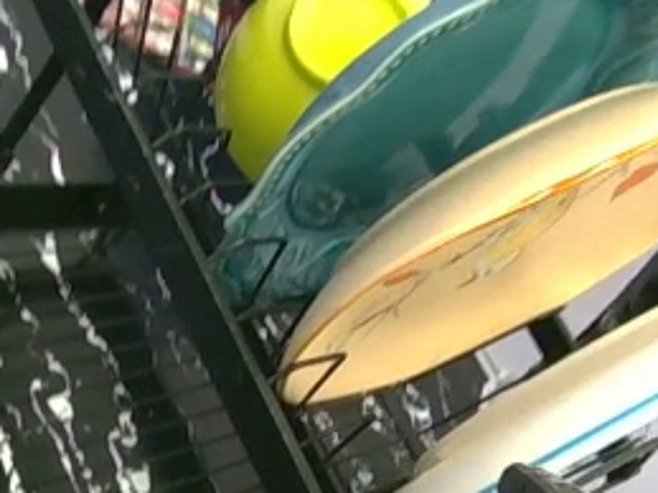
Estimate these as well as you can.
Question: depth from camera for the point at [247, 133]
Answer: 42.1 centimeters

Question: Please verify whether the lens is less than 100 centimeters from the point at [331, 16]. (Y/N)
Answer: Y

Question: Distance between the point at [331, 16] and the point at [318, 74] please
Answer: 2.6 centimeters

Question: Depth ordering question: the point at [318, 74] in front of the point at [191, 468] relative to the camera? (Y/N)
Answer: Y

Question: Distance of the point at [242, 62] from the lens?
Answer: 41.8 centimeters

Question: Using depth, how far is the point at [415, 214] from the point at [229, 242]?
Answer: 7.1 centimeters

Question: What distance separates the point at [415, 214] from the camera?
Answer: 28.3 centimeters

